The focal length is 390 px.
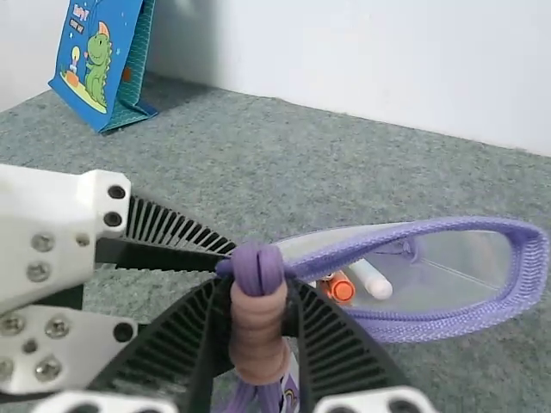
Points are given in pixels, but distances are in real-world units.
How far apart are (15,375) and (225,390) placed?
18.4cm

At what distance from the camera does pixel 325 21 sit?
1.593 feet

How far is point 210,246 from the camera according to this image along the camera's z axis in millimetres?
161

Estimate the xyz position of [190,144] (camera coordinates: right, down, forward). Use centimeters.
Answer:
(-12.1, -8.0, 50.3)

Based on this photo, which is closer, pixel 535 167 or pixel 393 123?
pixel 535 167

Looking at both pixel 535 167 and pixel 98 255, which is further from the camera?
pixel 535 167

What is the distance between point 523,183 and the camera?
40.7 cm

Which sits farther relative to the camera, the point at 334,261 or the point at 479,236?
the point at 479,236

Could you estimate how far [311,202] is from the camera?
1.325 ft

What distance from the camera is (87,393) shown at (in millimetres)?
71

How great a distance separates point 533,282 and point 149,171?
41.5cm

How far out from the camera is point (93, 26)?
1.792ft

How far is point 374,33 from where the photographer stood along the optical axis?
46.4cm

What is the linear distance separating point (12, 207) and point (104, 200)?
30 millimetres

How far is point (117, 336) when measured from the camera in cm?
12.4

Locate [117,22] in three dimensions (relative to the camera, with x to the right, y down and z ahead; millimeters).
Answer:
(-218, -240, 508)

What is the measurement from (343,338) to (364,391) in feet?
0.06

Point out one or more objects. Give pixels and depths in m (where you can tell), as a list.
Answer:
- markers [372, 280]
- pouch [448, 268]: 0.325 m
- blue dinosaur-print bag [99, 60]: 0.539 m
